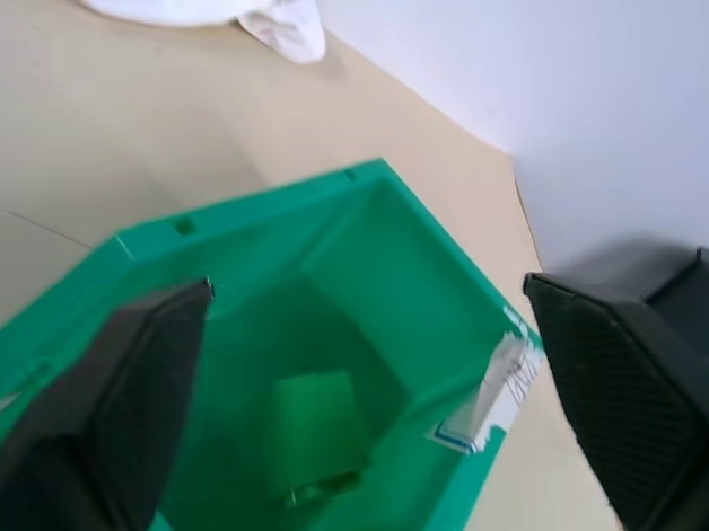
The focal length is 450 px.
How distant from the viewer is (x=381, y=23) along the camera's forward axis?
0.514 m

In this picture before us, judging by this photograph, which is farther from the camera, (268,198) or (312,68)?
(312,68)

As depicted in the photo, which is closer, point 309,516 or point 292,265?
point 309,516

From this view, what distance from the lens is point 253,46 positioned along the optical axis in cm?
40.4

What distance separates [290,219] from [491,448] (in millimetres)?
119

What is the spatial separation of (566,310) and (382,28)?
1.708 feet

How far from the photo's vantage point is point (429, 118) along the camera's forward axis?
1.863 feet

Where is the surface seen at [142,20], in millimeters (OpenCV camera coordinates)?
(-149, -173, 310)

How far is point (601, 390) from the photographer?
74 millimetres

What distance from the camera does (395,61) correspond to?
54.9 centimetres

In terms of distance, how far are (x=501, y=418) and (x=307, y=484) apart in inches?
3.22

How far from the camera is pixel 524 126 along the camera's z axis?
2.028 feet

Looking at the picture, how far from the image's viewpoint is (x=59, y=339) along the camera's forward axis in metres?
0.119

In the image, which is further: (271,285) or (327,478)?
(271,285)

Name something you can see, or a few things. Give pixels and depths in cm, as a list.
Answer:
- teal bin (432, 267): 23.8 cm
- green block (316, 428): 18.9 cm

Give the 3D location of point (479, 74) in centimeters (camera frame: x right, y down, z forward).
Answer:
(15.8, -24.2, 56.5)

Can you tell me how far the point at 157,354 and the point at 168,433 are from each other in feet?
0.046

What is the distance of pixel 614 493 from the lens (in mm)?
72
